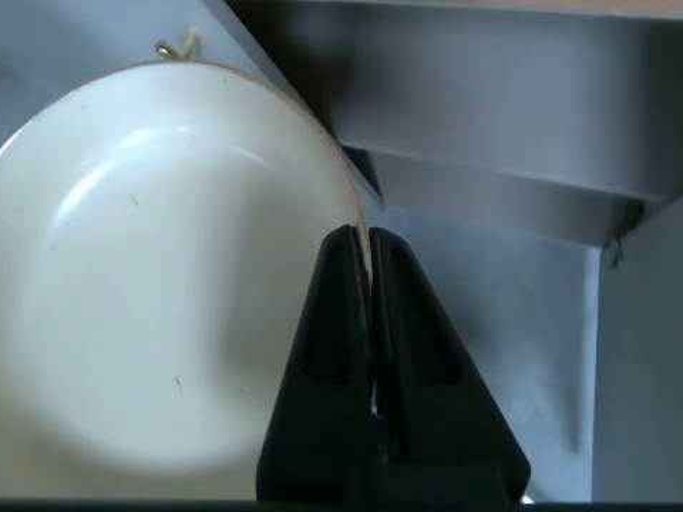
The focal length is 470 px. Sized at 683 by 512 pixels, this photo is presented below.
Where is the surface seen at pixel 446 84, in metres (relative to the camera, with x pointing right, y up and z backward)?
(0.132, 0.216, -0.586)

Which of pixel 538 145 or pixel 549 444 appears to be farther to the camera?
pixel 549 444

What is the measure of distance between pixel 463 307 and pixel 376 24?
1.750 feet

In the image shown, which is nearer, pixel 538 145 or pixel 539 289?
pixel 538 145

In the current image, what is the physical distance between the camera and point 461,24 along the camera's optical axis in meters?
0.583

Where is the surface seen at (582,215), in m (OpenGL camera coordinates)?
(0.395, 0.066, -0.762)

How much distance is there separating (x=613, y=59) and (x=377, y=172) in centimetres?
42.7

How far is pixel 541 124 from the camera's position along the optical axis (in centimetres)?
54.2

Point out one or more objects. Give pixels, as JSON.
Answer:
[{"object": "plate", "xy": [133, 285]}]

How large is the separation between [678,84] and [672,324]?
0.875 ft

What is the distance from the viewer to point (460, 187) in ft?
2.737

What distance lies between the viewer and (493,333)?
877 millimetres

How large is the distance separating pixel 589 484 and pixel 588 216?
0.468m

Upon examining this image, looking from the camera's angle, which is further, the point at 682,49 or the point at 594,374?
the point at 594,374

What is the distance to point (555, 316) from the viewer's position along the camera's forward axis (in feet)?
2.748

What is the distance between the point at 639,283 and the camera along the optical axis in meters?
0.543

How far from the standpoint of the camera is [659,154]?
19.65 inches

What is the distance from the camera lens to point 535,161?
540 mm
